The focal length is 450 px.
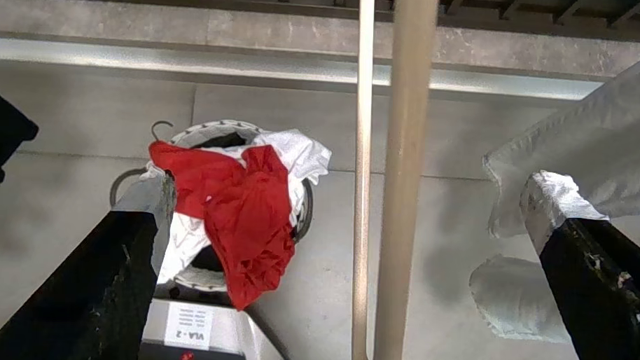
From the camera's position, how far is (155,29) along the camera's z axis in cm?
107.2

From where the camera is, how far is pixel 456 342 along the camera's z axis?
48.87 inches

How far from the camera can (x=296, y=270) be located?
1256 mm

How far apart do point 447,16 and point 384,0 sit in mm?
148

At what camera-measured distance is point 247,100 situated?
4.312 feet

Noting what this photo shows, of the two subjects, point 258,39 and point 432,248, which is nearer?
point 258,39

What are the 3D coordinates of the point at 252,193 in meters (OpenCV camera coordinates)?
(-0.131, 0.028, 0.885)

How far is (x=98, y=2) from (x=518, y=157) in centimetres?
98.1

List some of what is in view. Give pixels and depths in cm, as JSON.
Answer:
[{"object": "laundry basket", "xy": [200, 134], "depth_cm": 97.8}, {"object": "red garment", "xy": [234, 220], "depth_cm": 88.4}, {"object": "white cloth", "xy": [297, 150], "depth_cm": 94.8}]

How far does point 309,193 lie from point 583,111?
48.2 centimetres

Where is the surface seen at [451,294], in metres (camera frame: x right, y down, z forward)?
(0.367, 0.320, 1.262)

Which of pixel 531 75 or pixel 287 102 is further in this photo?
pixel 287 102

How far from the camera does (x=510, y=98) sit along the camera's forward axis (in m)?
1.298

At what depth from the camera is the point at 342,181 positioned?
4.204 ft

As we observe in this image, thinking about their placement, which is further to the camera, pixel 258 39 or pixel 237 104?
pixel 237 104

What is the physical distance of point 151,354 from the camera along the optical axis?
0.997 m

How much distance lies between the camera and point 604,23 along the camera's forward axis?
1.069 metres

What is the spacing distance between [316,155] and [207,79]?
501mm
